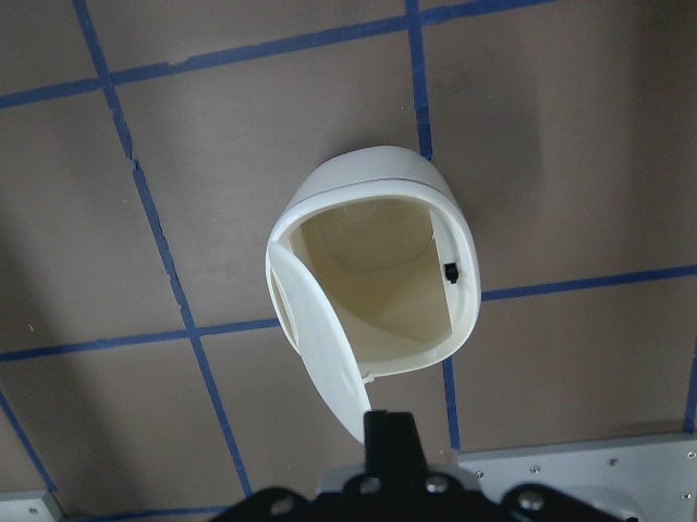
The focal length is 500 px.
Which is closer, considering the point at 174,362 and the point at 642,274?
the point at 642,274

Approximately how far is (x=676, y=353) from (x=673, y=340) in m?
0.02

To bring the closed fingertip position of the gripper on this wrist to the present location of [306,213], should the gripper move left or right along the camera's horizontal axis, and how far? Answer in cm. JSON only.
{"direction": "left", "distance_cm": 3.9}

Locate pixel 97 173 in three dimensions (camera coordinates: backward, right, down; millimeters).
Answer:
(-428, -219, -72)

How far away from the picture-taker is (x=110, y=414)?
54.6 cm

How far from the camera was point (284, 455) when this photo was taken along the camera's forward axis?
0.56 m

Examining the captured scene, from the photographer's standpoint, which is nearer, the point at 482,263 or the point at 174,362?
the point at 482,263

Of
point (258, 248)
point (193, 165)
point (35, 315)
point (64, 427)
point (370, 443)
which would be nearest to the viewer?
point (370, 443)

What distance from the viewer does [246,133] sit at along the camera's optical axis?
1.337 feet

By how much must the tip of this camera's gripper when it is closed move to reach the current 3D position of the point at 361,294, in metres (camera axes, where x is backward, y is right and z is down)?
(-0.270, -0.006, -0.029)

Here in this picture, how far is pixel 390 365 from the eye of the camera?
32.9 cm

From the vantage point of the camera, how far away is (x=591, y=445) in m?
0.53

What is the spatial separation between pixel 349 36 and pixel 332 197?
154 millimetres

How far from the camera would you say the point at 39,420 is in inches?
21.87

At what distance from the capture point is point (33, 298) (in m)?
0.49

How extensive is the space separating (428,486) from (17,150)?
1.493ft

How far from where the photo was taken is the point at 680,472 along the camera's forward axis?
0.53m

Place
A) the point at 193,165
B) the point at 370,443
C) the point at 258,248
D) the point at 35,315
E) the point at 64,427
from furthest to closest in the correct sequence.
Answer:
the point at 64,427 > the point at 35,315 > the point at 258,248 > the point at 193,165 > the point at 370,443

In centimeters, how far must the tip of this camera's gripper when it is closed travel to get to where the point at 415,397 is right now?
36.7

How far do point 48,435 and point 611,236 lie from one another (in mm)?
621

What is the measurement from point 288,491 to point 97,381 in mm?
496

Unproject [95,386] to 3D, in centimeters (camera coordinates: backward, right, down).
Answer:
(-53.1, -27.4, 13.6)

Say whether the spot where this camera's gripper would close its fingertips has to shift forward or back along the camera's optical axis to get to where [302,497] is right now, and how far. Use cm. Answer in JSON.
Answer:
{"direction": "back", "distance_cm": 5.0}

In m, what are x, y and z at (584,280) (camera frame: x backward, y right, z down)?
(-0.448, 0.204, 0.020)

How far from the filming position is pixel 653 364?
0.48 meters

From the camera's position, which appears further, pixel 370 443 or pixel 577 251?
pixel 577 251

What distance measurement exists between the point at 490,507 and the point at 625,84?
1.208 feet
